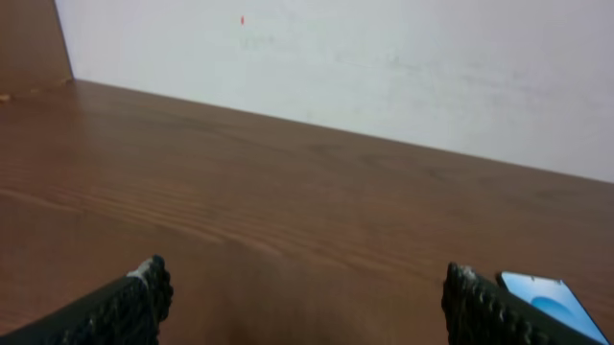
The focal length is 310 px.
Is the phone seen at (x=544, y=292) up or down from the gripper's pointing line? You'd move down.
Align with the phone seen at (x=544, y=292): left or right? From what I can see, right.
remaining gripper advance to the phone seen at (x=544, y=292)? Estimated 6.3 inches.
